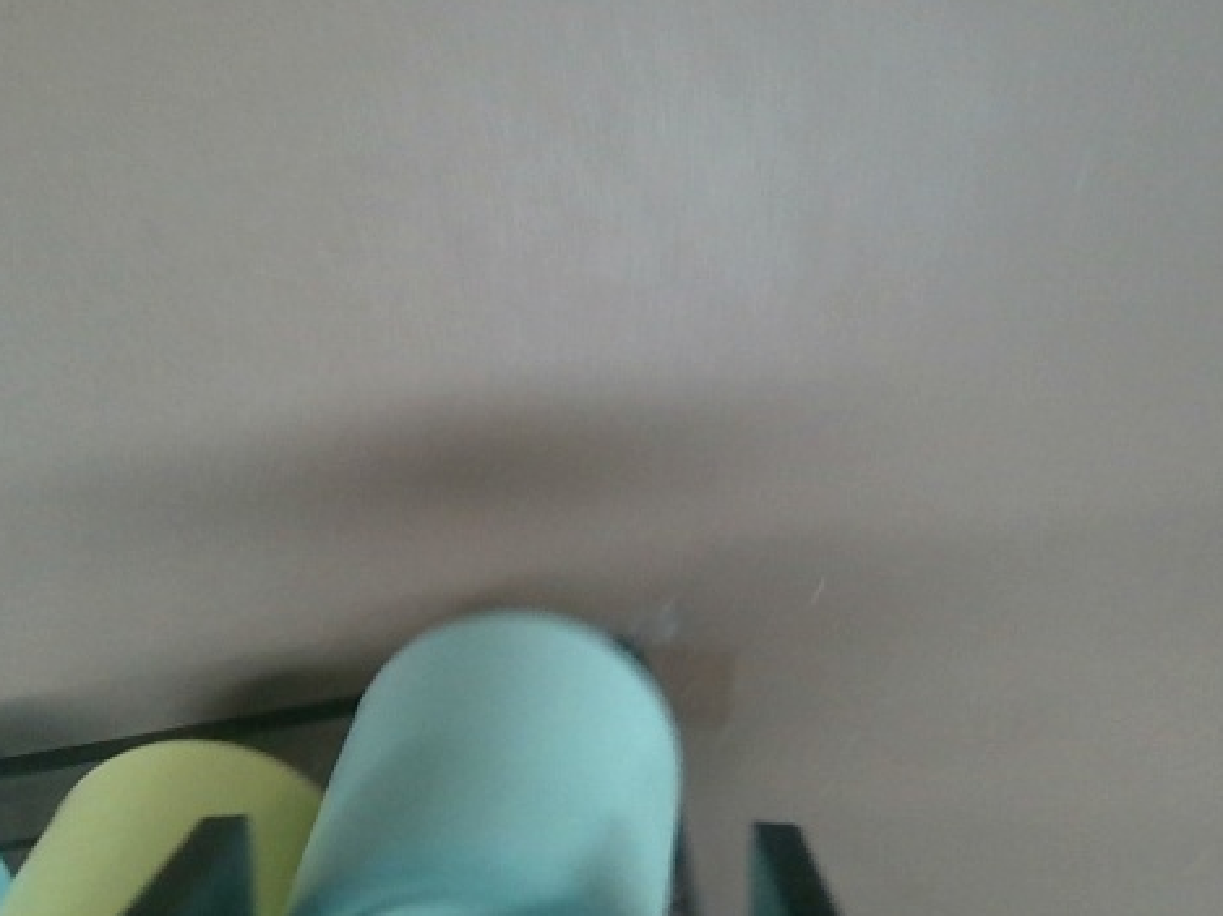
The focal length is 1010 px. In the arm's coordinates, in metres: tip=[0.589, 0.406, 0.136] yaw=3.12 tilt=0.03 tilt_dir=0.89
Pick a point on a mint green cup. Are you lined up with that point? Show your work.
Mint green cup: at (486, 867)
Spot straight below the gripper: (508, 859)
Gap right in the image ~ -0.002 m
Gap up in the image ~ 0.006 m
Image right, in the arm's axes = (cos(yaw), sin(yaw)) = (cos(3.12), sin(3.12)) = (-1.000, 0.022)
Image up, in the arm's axes = (-sin(yaw), cos(yaw)) = (-0.022, -1.000)
Move = gap right * image right + gap up * image up = -0.002 * (-1.000, 0.022) + 0.006 * (-0.022, -1.000) = (0.002, -0.006) m
Target = tip + move = (0.589, 0.406) + (0.002, -0.006) = (0.591, 0.400) m
Distance to move = sqrt(0.002**2 + (-0.006)**2) = 0.006 m
Lined up (within 0.02 m)? 0.006 < 0.02, so yes
